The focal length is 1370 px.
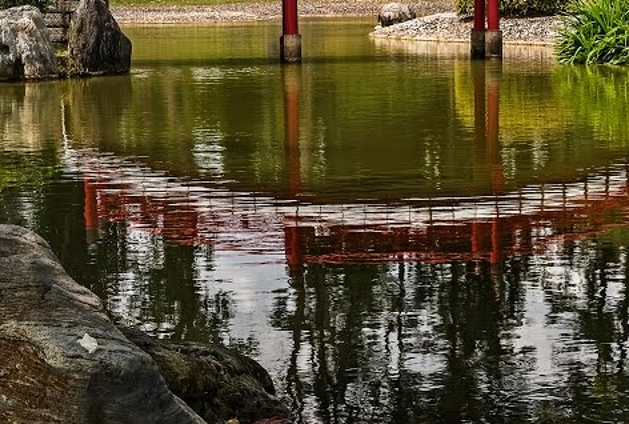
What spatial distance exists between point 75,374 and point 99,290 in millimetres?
3846

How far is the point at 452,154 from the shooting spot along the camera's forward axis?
39.6 feet

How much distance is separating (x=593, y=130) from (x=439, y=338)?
24.2ft

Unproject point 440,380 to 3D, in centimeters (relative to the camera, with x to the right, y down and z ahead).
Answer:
(54, 72, 591)

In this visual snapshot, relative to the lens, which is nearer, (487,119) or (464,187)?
(464,187)

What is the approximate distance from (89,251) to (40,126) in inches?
257

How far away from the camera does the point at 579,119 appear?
1431 centimetres

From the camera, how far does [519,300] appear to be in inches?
281

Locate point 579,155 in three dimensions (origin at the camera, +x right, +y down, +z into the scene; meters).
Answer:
(2.26, -0.49, 11.79)

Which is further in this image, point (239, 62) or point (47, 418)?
point (239, 62)

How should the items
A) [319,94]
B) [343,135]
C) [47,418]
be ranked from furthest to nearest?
[319,94] > [343,135] > [47,418]

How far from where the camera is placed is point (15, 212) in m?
9.59

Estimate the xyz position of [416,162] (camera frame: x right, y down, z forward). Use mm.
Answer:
(865, -425, 11670)

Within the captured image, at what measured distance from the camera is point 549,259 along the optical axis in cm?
805

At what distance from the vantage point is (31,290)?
12.7 feet

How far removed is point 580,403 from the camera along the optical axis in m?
5.56

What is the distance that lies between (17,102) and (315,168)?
6.91 meters

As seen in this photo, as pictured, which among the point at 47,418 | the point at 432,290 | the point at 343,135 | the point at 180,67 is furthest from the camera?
the point at 180,67

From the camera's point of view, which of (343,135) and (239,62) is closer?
(343,135)

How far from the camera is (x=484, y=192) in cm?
1019

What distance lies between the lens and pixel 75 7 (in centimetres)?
2241

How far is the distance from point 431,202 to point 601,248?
183 centimetres

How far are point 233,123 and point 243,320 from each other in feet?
26.0
